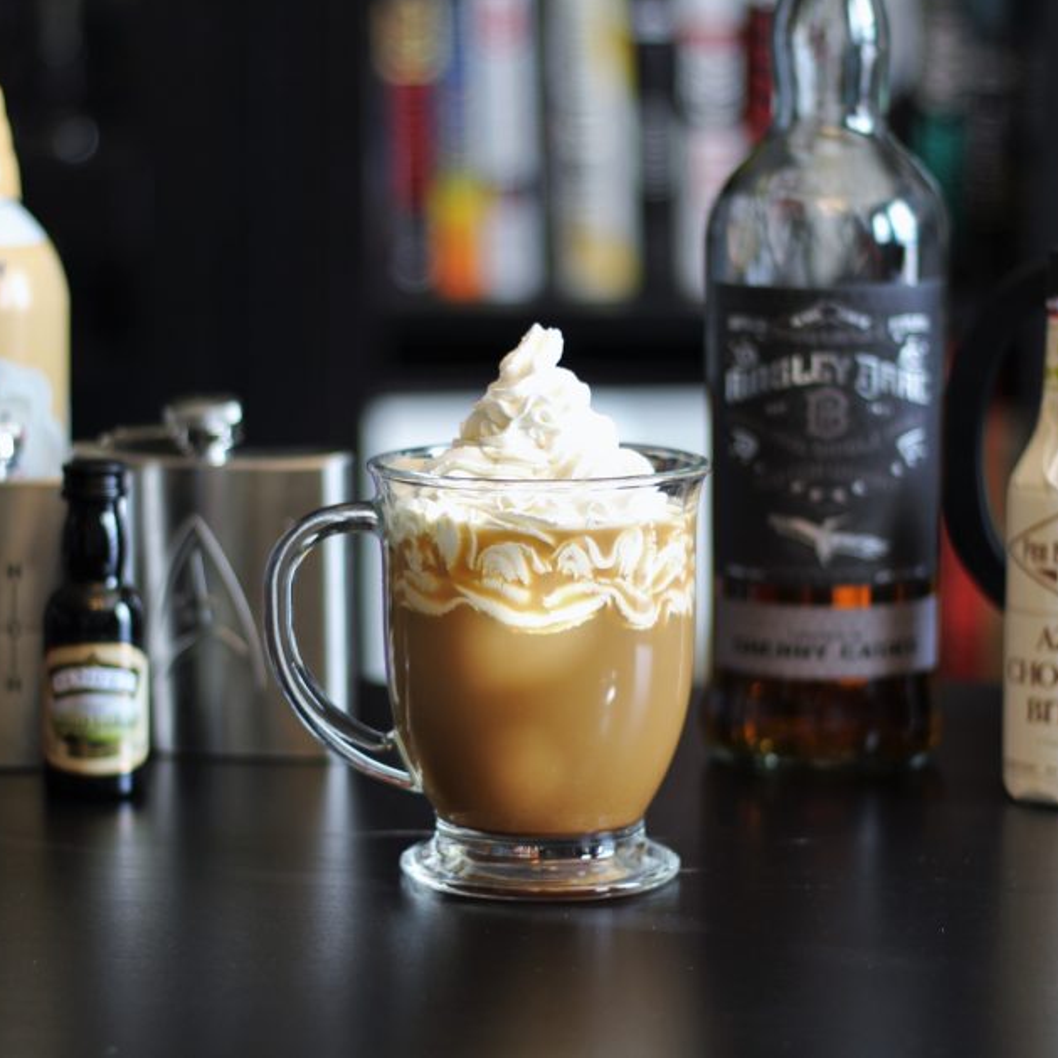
What distance separates the clear glass mug from the camera? Use centimeters. Number only. -> 108.8
